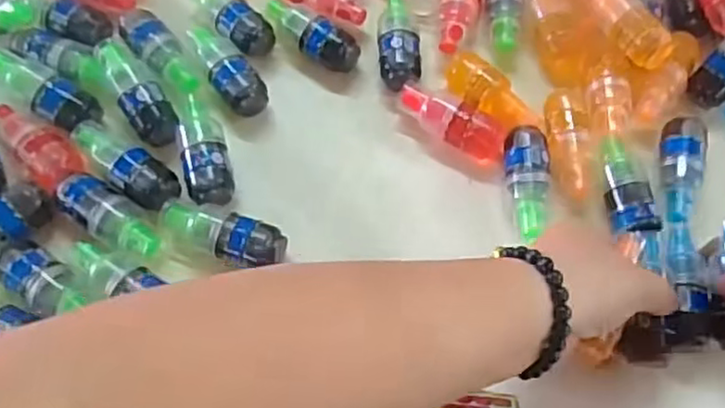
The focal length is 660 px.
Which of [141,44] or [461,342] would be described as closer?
[461,342]

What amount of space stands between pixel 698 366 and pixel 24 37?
493 mm

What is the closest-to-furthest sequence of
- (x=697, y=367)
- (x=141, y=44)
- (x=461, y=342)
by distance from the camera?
(x=461, y=342) → (x=697, y=367) → (x=141, y=44)

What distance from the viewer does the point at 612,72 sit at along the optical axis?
45.4 cm

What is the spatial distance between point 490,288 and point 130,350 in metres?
0.155

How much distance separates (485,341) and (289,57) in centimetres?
29.0

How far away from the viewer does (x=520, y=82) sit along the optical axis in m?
0.487

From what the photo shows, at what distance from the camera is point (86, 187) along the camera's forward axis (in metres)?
0.433

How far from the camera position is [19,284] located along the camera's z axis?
407mm

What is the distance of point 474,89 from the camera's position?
1.500 ft

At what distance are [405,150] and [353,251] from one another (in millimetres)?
87

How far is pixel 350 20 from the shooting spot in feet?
1.610

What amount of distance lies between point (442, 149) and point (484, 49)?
9.6cm

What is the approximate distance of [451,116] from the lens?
1.449 ft

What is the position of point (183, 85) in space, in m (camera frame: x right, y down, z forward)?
(-0.124, -0.082, 0.470)

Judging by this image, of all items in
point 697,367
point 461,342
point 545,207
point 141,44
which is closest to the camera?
point 461,342

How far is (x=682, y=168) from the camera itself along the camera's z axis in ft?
1.401

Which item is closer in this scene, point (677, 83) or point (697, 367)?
point (697, 367)

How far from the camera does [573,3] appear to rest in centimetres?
48.0

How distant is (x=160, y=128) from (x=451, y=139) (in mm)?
196

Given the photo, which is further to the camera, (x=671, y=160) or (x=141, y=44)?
(x=141, y=44)

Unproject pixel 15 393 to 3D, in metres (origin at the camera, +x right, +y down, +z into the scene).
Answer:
(-0.092, 0.051, 0.185)

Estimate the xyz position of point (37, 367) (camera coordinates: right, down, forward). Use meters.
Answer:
(-0.090, 0.045, 0.192)
